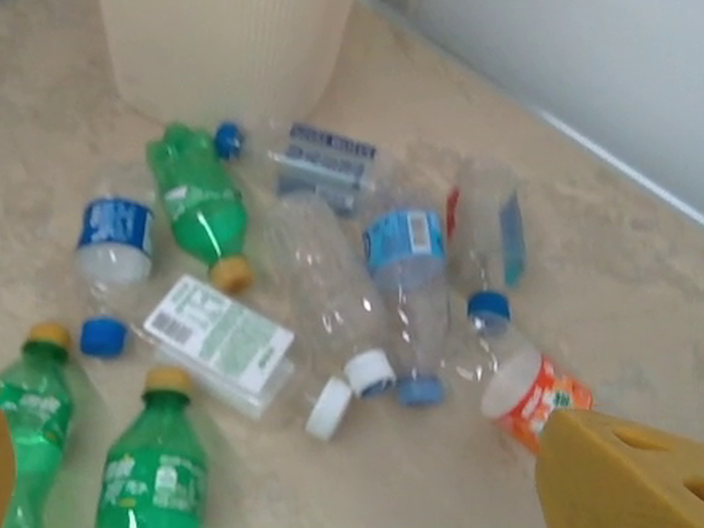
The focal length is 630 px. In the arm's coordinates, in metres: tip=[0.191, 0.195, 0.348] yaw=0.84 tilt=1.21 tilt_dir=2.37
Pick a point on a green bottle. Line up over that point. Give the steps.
Green bottle: at (154, 471)
Going straight down, the gripper lands: below the image
Error right in the image ~ -0.038 m
Error up in the image ~ 0.091 m
Image right, in the arm's axes = (cos(yaw), sin(yaw)) = (cos(0.84), sin(0.84)) = (0.667, 0.745)
Image up, in the arm's axes = (-sin(yaw), cos(yaw)) = (-0.745, 0.667)
Move = error right * image right + error up * image up = -0.038 * (0.667, 0.745) + 0.091 * (-0.745, 0.667) = (-0.093, 0.032) m
New position = tip + move = (0.191, 0.195) + (-0.093, 0.032) = (0.098, 0.227) m
Distance to move = sqrt((-0.093)**2 + 0.032**2) = 0.098 m
Lined up already (within 0.02 m)? 0.098 >= 0.02, so no
